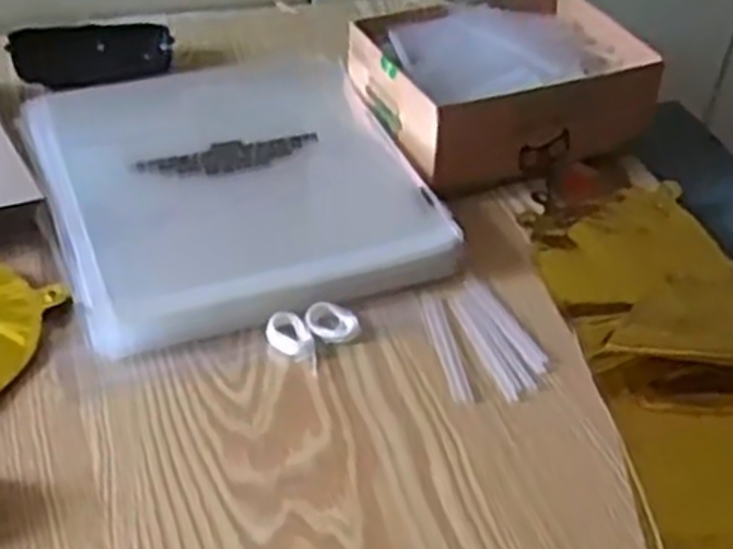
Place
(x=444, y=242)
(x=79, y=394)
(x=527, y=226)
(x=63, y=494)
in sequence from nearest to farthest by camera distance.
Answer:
(x=63, y=494), (x=79, y=394), (x=444, y=242), (x=527, y=226)

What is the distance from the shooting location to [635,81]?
0.649 metres

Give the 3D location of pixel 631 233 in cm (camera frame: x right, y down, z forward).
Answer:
(17.4, -2.6, 61.0)

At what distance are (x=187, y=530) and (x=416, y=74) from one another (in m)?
0.337

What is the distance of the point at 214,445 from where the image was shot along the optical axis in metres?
0.472

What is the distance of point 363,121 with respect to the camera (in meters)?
0.647

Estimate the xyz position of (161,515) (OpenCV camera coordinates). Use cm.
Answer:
(-9.3, 11.1, 44.0)

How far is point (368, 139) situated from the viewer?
635 millimetres

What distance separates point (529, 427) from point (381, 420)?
7.7 centimetres

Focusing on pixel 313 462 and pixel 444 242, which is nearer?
pixel 313 462

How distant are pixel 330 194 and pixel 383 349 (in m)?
0.122

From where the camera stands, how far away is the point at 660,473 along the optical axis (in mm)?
478

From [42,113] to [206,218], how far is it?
140 mm

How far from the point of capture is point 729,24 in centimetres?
98.2

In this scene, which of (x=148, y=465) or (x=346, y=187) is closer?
(x=148, y=465)

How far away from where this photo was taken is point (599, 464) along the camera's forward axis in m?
0.475

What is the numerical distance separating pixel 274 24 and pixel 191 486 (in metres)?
0.476

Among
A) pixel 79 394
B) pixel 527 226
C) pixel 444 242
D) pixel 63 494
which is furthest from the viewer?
pixel 527 226

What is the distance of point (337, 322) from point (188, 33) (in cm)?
35.5

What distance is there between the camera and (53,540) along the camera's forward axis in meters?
0.428

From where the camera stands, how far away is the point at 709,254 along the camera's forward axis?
1.957 ft

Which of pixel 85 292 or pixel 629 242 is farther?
pixel 629 242

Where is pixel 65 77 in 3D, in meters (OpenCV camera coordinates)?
(-0.224, -0.147, 0.726)
